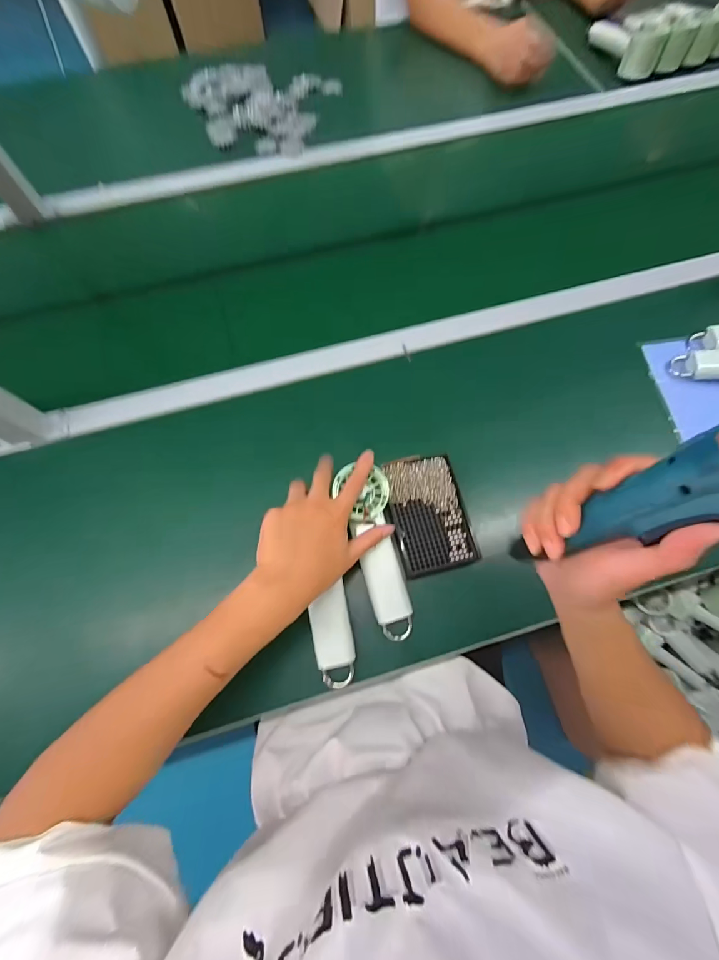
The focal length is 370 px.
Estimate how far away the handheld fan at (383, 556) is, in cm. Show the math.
Edge pixels: (349, 463), (411, 633)
True size ≈ 20.6 cm
Apparent size = √((411 − 349)² + (633 − 463)²) = 181 px
Depth = focal length × true size / apparent size = 370 × 20.6 / 181 = 42.1 cm
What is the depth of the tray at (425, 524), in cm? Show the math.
Edge pixels: (408, 457), (443, 572)
True size ≈ 14.6 cm
Apparent size = √((443 − 408)² + (572 − 457)²) = 120 px
Depth = focal length × true size / apparent size = 370 × 14.6 / 120 = 45.0 cm
